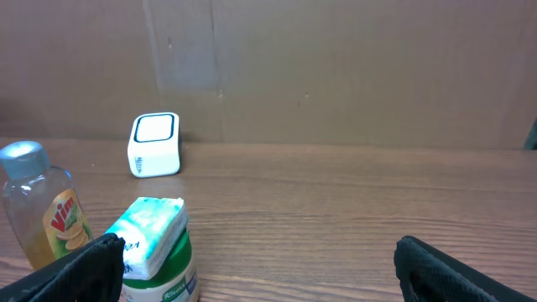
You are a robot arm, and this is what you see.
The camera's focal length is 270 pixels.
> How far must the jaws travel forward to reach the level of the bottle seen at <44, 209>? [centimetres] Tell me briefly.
13.3 cm ahead.
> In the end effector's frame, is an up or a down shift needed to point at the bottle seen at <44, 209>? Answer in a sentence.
Shift down.
